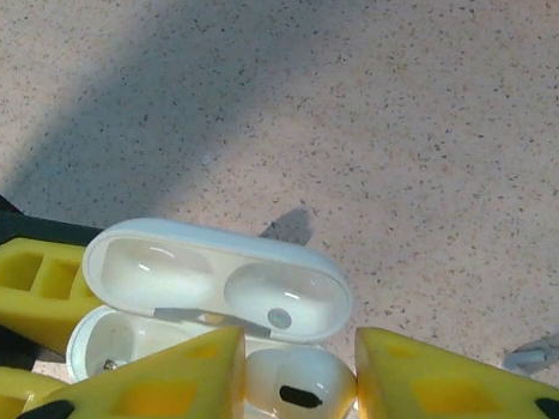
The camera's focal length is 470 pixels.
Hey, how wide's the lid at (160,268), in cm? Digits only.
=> 2.1
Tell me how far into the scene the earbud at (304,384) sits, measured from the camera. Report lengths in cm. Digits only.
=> 8.6
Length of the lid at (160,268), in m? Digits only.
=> 0.059
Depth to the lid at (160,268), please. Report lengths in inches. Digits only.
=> 4.1
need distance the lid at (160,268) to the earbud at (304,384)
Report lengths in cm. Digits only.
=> 4.1
